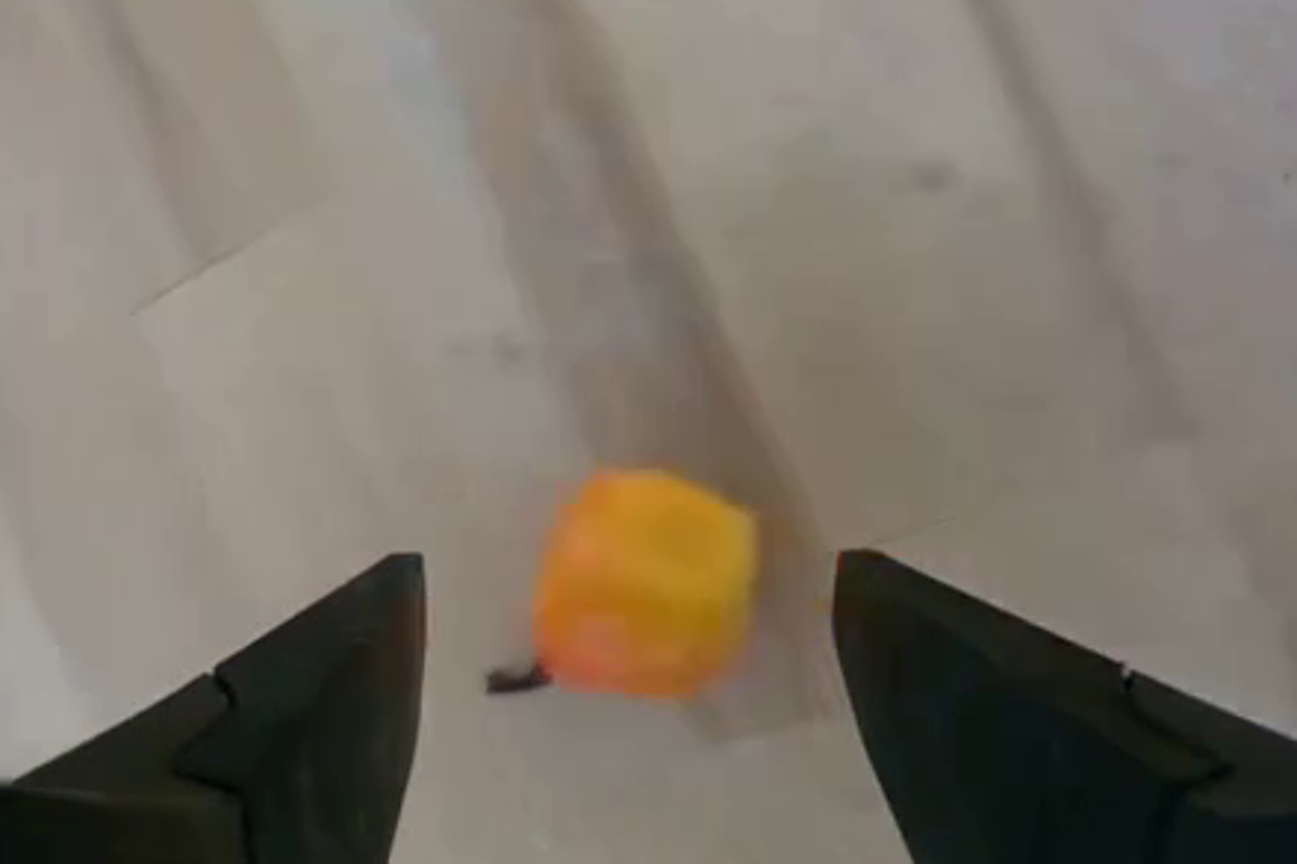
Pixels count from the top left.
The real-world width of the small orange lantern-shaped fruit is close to 2.5 centimeters.
